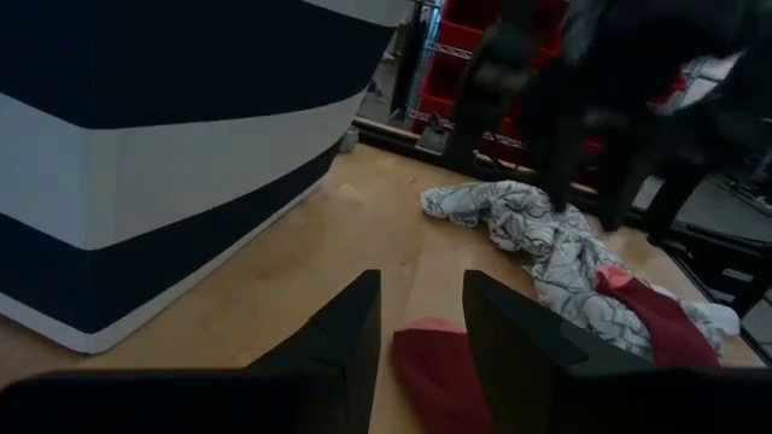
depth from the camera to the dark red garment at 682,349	315 mm
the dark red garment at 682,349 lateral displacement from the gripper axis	229 mm to the right
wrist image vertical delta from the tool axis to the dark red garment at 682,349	151 mm down
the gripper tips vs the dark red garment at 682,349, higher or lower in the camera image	higher
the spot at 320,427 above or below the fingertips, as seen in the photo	below
